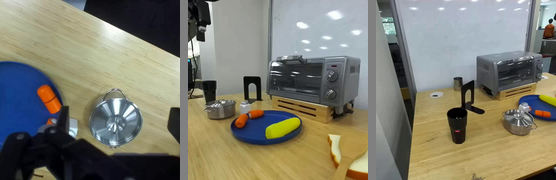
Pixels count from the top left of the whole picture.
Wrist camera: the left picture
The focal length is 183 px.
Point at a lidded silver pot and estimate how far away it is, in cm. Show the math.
Location: (116, 122)
Edges: (96, 139), (133, 102)
Span in the image = sqrt((133 - 96)^2 + (139 - 102)^2) = 52 px
Real span: about 12.0 cm
Distance = focal length * real span / span in the image = 183 * 12.0 / 52 = 42.2 cm
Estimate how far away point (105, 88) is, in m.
0.45
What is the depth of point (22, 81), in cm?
43.9
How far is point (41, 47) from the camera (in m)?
0.41
